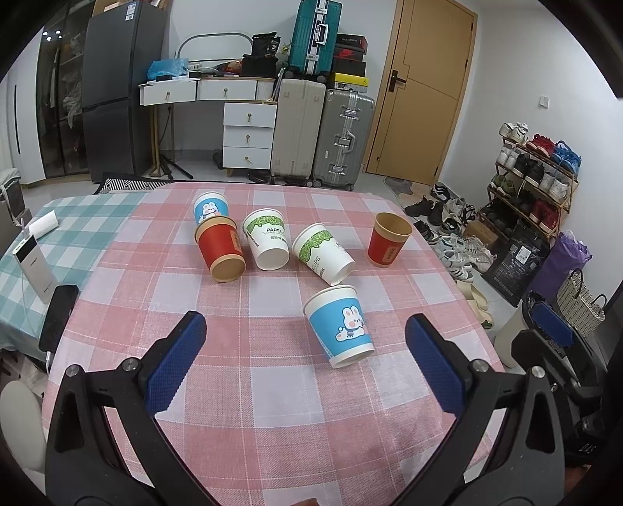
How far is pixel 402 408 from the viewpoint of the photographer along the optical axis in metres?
0.244

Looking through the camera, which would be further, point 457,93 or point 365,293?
point 457,93

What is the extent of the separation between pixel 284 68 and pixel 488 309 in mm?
2150

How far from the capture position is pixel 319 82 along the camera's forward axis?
150.2cm

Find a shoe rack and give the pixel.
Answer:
[534,175]

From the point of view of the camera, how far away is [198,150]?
2.192 metres

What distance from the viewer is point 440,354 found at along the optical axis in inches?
3.08

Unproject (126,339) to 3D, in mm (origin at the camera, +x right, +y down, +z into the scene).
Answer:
(-259, 134, 254)

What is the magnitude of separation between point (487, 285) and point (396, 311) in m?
1.411

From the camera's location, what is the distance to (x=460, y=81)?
2.040m

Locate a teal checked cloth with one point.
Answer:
[58,233]

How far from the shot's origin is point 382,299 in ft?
1.303

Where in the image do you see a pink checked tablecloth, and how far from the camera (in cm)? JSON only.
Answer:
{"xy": [272, 389], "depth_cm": 25.3}

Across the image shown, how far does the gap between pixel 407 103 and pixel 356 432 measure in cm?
298.4

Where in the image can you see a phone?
[58,317]

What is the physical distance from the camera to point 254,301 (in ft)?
1.168

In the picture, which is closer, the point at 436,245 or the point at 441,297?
the point at 441,297

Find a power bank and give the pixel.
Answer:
(33, 268)

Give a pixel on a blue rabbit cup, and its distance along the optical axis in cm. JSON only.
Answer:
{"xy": [340, 326], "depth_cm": 27.7}

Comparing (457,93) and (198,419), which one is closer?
(198,419)

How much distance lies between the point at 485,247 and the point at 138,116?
302.1 cm

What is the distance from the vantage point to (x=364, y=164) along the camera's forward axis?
2637mm

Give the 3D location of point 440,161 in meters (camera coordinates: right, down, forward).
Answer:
(1.855, -1.183, 2.791)
